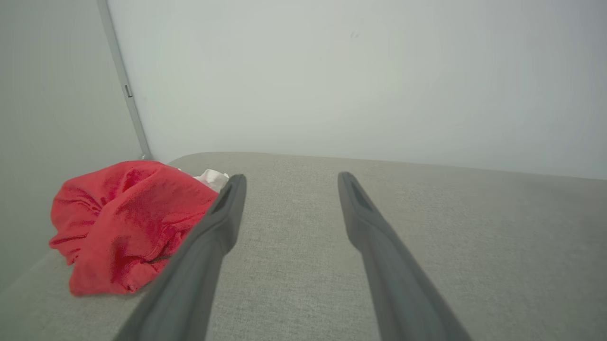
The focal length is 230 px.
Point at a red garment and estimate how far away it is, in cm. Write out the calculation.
Position in the image: (127, 210)
Opposite edges: (69, 284), (161, 163)
Apparent span = sqrt((161 - 69)^2 + (284 - 163)^2) = 152 px
Real span: about 14.7 cm
Depth = focal length * real span / apparent span = 230 * 14.7 / 152 = 22.2 cm
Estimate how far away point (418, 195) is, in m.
0.370
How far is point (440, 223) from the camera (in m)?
0.309
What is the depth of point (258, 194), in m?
0.372
